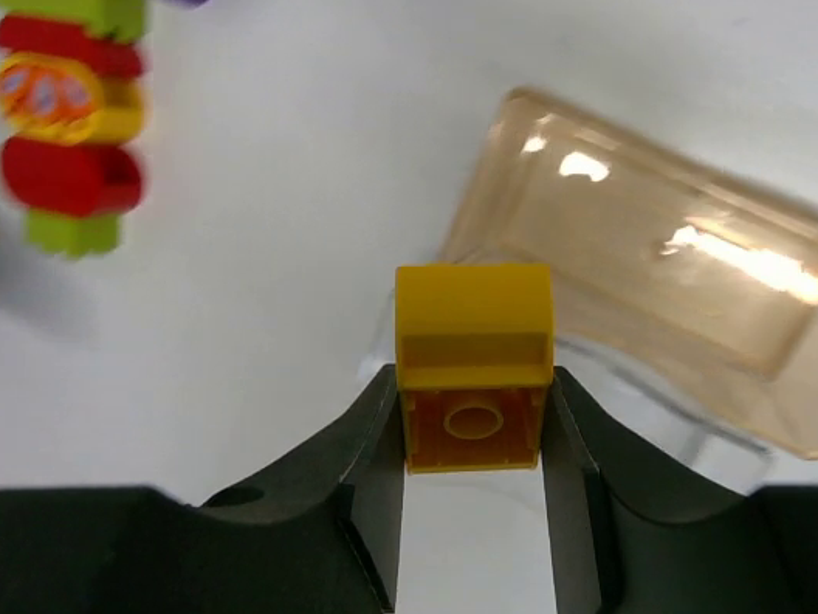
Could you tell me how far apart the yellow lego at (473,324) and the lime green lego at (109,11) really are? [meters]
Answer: Roughly 0.280 m.
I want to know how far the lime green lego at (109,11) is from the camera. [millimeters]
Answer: Around 287 mm.
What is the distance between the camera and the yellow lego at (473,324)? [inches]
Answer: It's roughly 4.7 in from the lens.
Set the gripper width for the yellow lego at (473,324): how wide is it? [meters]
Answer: I'd say 0.031 m.
